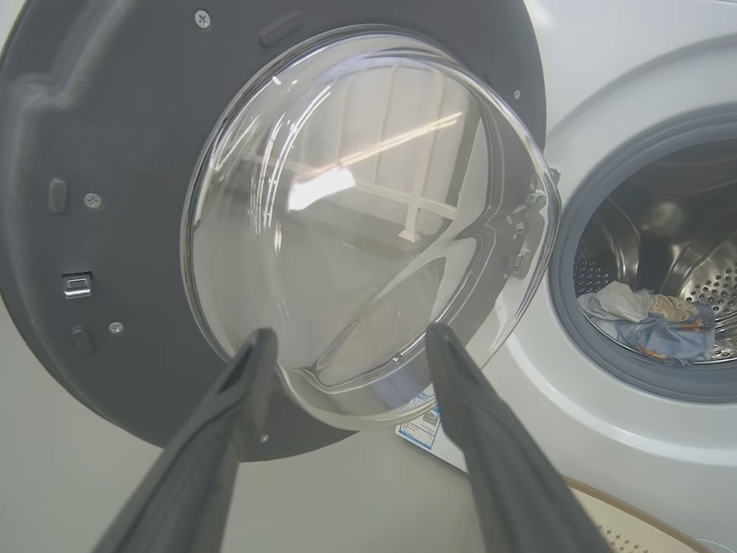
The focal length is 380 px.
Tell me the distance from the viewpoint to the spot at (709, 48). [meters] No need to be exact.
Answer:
0.33
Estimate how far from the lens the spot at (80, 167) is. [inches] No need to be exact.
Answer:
6
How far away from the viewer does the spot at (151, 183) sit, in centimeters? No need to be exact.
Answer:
18
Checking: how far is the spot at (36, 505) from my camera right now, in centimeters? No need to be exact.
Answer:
50
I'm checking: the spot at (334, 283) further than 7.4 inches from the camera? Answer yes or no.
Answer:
yes
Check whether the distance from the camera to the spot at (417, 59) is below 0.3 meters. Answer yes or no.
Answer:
yes
